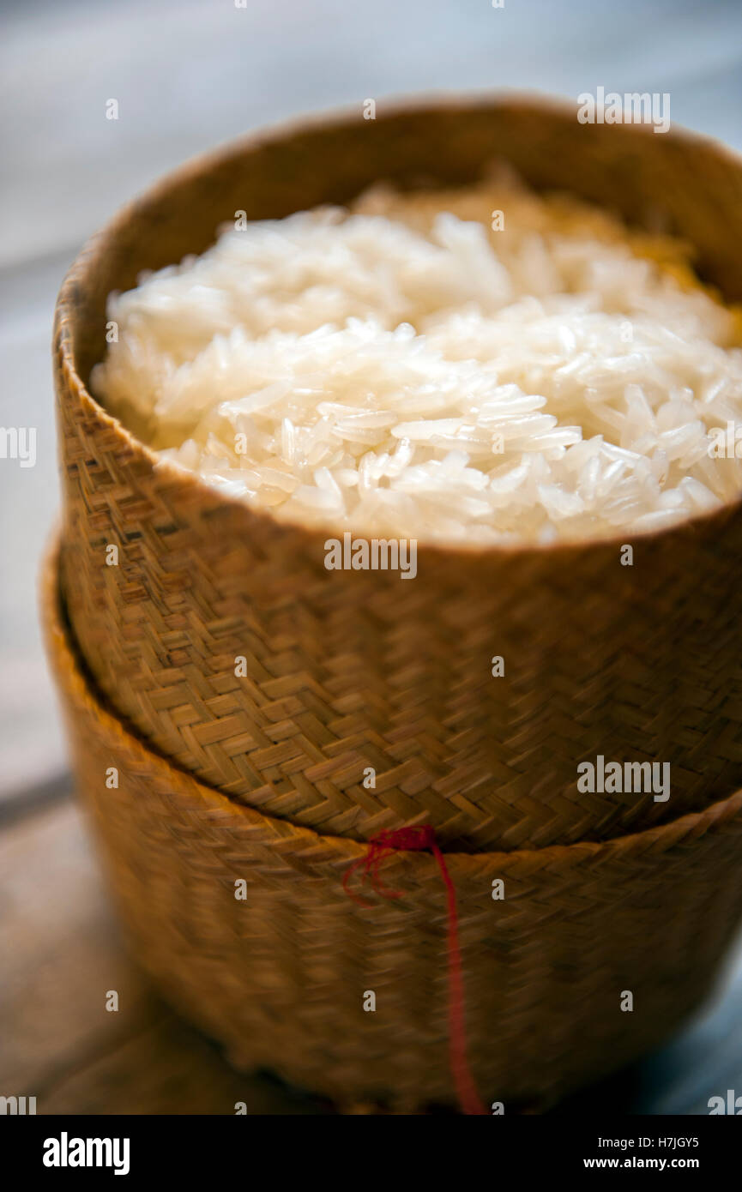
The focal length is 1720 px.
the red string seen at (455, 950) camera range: 275 mm
